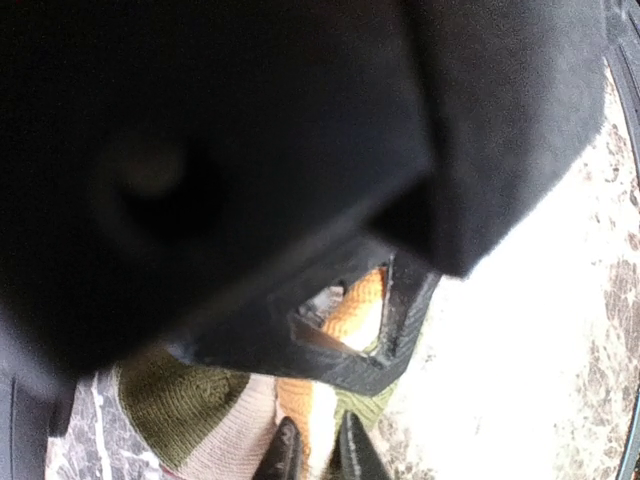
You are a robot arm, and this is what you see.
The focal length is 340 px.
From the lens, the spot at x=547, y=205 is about 118 millimeters away.
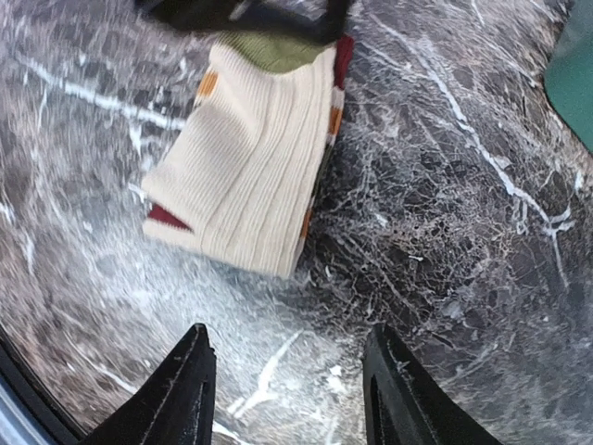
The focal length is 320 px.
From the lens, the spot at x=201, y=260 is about 174 millimeters away.
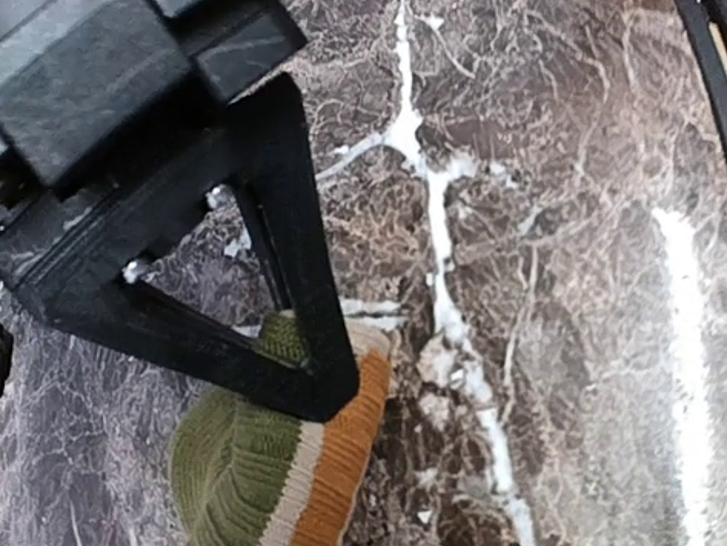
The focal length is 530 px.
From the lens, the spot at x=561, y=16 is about 184 millimeters away.
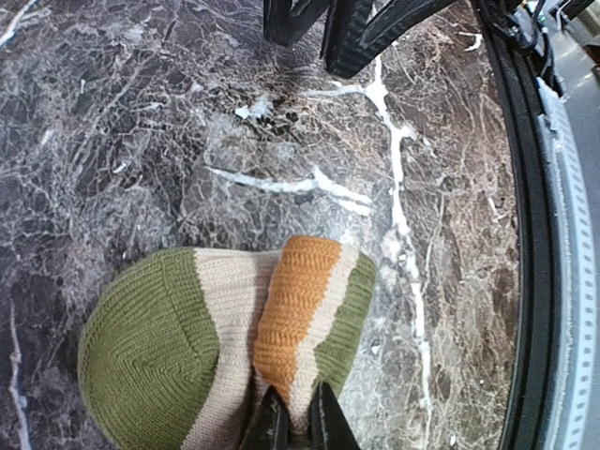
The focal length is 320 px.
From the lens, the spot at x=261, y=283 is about 99 millimeters away.
